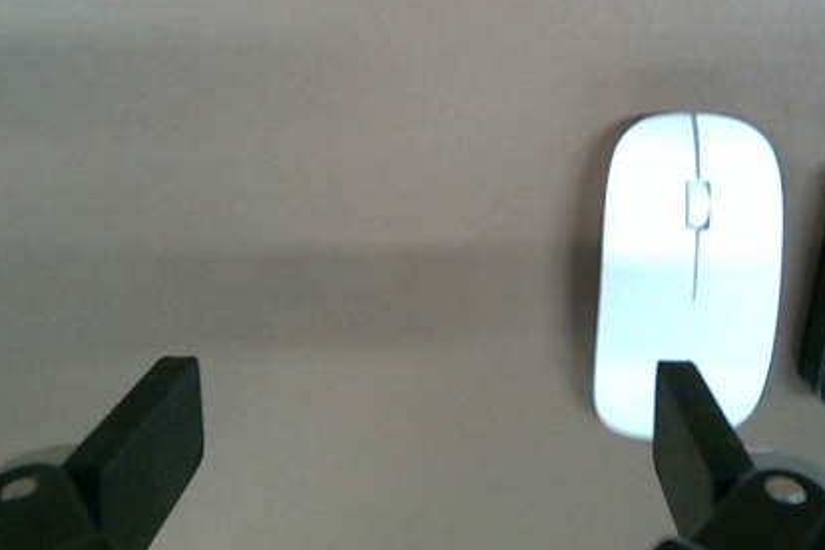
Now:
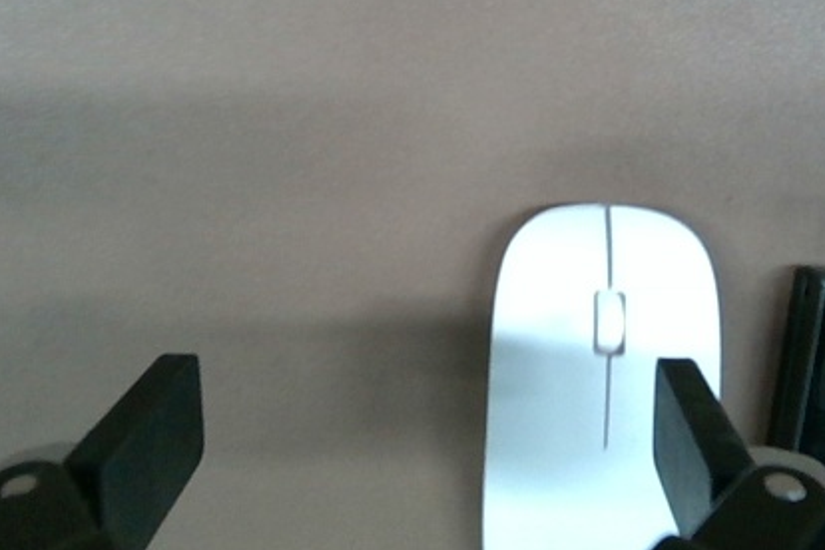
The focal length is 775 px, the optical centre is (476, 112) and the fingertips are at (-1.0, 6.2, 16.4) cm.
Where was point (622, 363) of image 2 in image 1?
[708, 235]
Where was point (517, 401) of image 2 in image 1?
[625, 273]
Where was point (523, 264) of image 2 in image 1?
[627, 161]
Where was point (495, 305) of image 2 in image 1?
[606, 197]
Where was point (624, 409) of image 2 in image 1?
[710, 272]
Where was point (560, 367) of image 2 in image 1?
[659, 242]
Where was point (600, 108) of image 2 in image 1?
[685, 36]
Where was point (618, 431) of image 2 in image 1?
[705, 289]
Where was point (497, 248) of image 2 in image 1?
[605, 150]
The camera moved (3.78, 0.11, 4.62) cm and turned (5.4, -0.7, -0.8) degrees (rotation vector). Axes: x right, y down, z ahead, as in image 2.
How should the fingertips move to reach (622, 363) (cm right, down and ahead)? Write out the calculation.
Same point in image 1: (708, 235)
Lens distortion: small
Corrected for the turn = (708, 235) rotated by (-5.4, 0.7, 0.8) degrees = (721, 315)
Shift in x = 721 − 622 = 99 px
Pixels from centre = 721 − 476 = 245 px
Depth = (focal length × move right − pixels from centre × move ahead) ÷ shift = (775 × 3.78 − 245 × 4.62) ÷ 99 = (2929.5 − 1131.9) ÷ 99 = 1797.6 ÷ 99 = 18.2 cm
Right of the camera = (x − centre x) × depth ÷ focal length = (622 − 476) × 18.2 ÷ 775 = 3.4 cm
Down from the camera = (y − centre y) × depth ÷ focal length = (363 − 112) × 18.2 ÷ 775 = 5.9 cm
From the fingertips = (right, down, depth) − fingertips = (3.4, 5.9, 18.2) − (-1.0, 6.2, 16.4) = (4.4, -0.3, 1.8) cm
Is that point where the fingertips would close? no
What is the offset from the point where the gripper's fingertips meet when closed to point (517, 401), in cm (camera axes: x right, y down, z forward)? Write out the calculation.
Same point in image 1: (625, 273)
Lens distortion: small
Corrected for the turn = (625, 273) rotated by (-5.4, 0.7, 0.8) degrees = (636, 354)
Shift in x = 636 − 517 = 119 px
Pixels from centre = 636 − 476 = 160 px
Depth = (focal length × move right − pixels from centre × move ahead) ÷ shift = (775 × 3.78 − 160 × 4.62) ÷ 119 = (2929.5 − 739.2) ÷ 119 = 2190.3 ÷ 119 = 18.4 cm
Right of the camera = (x − centre x) × depth ÷ focal length = (517 − 476) × 18.4 ÷ 775 = 1.0 cm
Down from the camera = (y − centre y) × depth ÷ focal length = (401 − 112) × 18.4 ÷ 775 = 6.9 cm
From the fingertips = (right, down, depth) − fingertips = (1.0, 6.9, 18.4) − (-1.0, 6.2, 16.4) = (2.0, 0.7, 2.0) cm
Is that point where the fingertips would close? no
